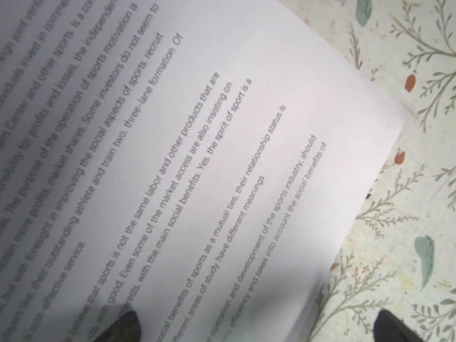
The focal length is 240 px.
> Distance from the end of the fingers to the loose file near (174, 142), please. In inches, please.
about 3.0 in
